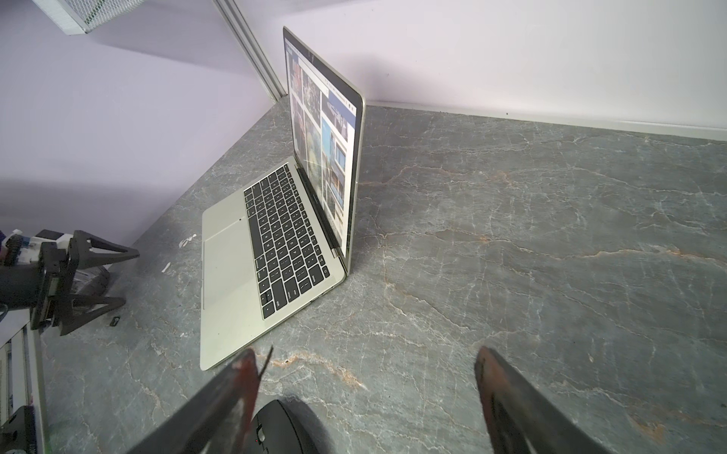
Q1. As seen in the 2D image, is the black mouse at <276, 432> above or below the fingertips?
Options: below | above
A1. below

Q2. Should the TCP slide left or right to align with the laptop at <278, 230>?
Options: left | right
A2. left

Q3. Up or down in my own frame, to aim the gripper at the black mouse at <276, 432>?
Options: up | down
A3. down

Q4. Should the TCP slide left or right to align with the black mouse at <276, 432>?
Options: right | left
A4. left

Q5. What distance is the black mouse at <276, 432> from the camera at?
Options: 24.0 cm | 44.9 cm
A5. 24.0 cm

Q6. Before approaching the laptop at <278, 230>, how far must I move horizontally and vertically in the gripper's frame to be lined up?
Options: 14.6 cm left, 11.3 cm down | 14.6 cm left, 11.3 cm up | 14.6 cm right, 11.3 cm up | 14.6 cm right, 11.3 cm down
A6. 14.6 cm left, 11.3 cm down

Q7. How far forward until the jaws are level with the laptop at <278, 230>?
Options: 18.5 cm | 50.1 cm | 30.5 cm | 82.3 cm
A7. 30.5 cm

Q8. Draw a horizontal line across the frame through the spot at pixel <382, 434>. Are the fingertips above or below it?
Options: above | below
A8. above

